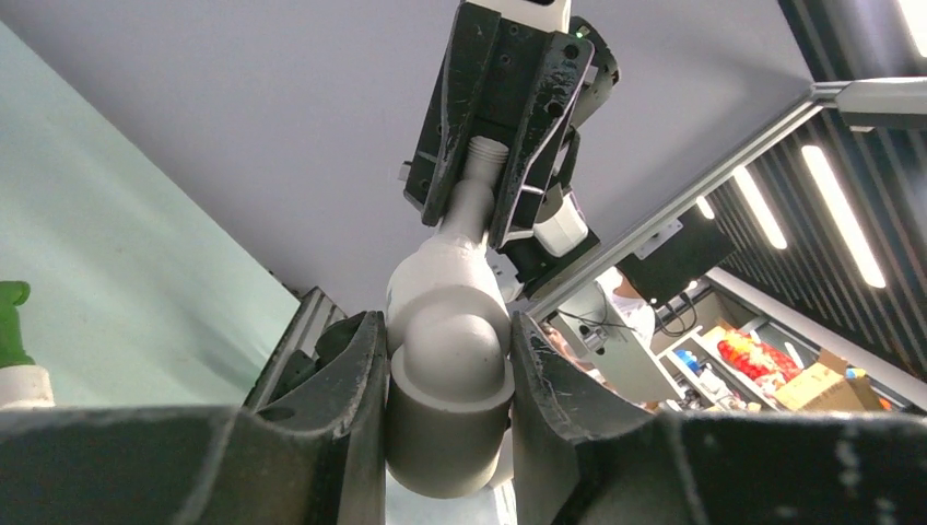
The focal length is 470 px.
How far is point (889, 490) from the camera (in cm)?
3.1
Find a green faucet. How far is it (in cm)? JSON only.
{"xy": [14, 289], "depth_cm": 36.6}
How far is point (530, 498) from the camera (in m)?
0.100
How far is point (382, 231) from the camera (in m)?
0.841
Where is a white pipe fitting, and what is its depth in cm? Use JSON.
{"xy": [452, 382], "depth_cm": 11.4}
